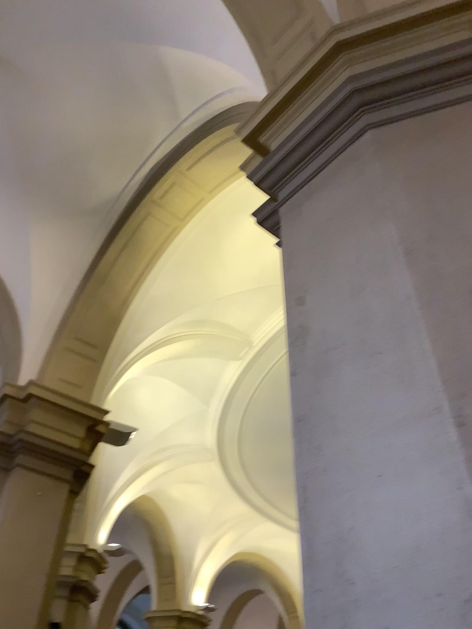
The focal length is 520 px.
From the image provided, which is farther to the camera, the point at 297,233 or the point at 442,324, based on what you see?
the point at 297,233

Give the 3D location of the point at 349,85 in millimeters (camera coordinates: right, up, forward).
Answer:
(524, 1063, 2453)

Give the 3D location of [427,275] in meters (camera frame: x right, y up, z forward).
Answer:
(0.60, 0.12, 1.66)

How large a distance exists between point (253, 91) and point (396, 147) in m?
2.08

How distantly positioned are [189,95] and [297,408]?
376 cm

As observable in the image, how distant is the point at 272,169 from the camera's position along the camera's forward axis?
107 inches

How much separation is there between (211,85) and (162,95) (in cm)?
68

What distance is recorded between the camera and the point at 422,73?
2.31 m

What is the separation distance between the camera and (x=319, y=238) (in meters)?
2.21

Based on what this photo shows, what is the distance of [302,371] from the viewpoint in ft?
6.22

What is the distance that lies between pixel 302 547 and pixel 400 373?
58 cm

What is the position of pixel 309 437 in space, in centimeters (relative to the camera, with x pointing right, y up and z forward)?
(24, -41, 172)

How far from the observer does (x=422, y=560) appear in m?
1.22

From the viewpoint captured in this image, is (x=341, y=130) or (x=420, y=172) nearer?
(x=420, y=172)

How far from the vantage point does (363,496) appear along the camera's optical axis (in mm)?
1432

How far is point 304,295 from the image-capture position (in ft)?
6.88

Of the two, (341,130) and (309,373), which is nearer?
(309,373)

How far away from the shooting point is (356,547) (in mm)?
1376

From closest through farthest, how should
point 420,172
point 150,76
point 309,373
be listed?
point 309,373
point 420,172
point 150,76

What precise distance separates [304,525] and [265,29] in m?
3.11

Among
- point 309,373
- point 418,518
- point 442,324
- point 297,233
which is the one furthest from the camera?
point 297,233

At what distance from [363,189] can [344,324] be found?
632 millimetres

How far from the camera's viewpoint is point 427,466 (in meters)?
1.32
